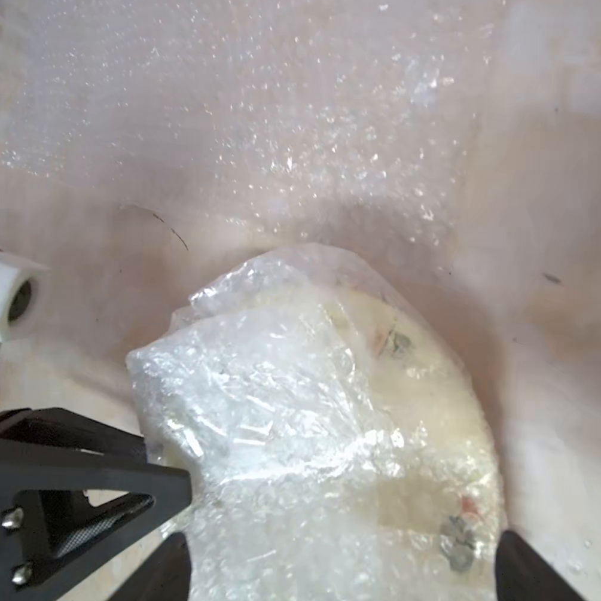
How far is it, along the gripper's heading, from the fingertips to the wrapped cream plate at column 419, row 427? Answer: 2.1 in
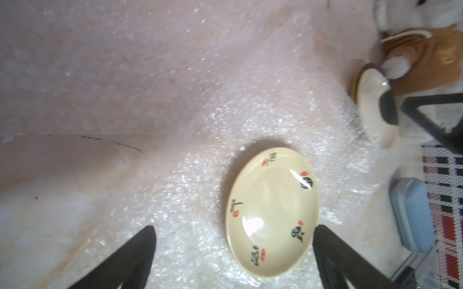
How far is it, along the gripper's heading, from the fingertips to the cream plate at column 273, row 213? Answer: 3.8 in
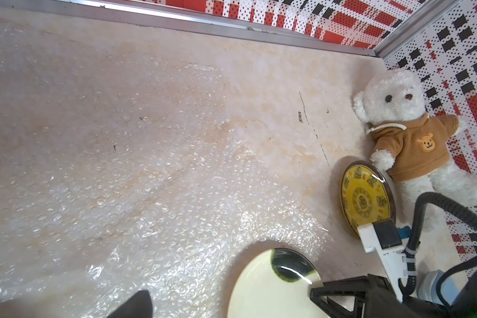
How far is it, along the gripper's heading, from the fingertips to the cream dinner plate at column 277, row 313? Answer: 5.0 in
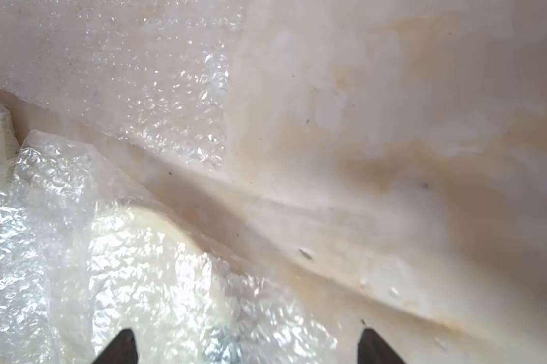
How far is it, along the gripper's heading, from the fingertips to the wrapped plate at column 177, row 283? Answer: 2.1 in
